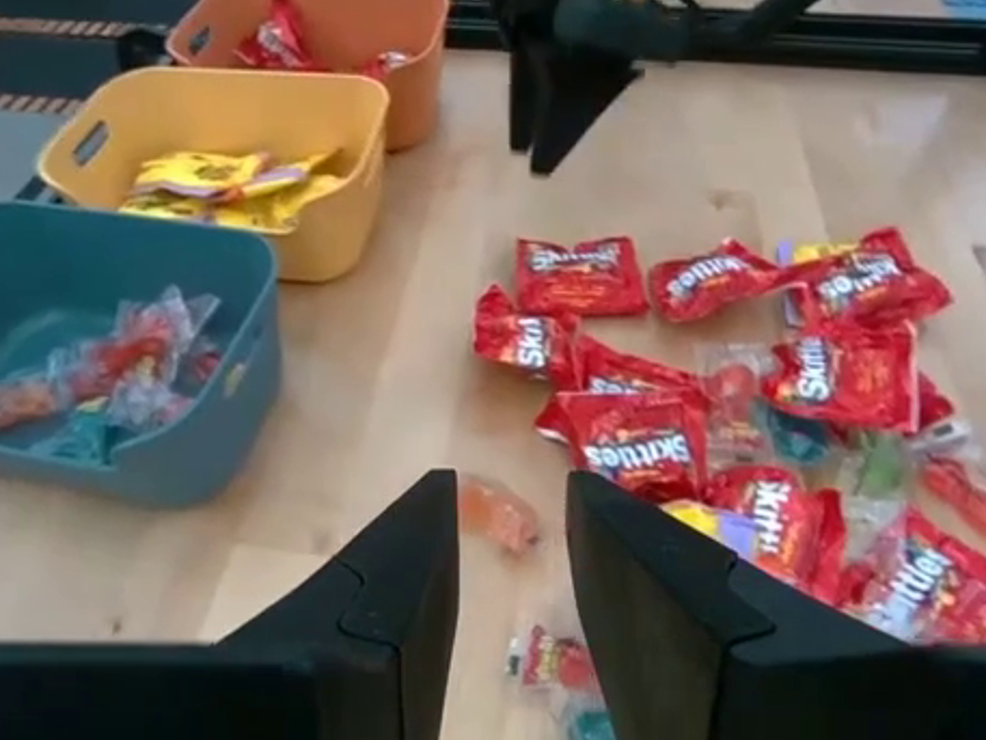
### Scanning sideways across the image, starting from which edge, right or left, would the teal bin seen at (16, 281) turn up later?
right

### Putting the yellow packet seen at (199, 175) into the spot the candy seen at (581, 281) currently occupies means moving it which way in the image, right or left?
right

